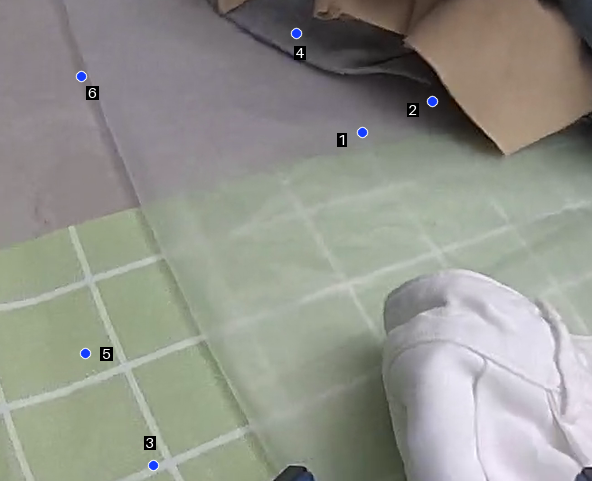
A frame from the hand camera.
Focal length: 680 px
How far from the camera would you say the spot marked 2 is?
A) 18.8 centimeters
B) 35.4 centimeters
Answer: B
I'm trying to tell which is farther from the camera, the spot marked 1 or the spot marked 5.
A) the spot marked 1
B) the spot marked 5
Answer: A
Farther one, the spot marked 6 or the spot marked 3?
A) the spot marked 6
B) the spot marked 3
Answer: A
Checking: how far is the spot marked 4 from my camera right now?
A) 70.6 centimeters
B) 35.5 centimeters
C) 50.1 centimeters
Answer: B
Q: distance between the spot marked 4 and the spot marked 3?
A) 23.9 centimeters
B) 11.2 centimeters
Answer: A
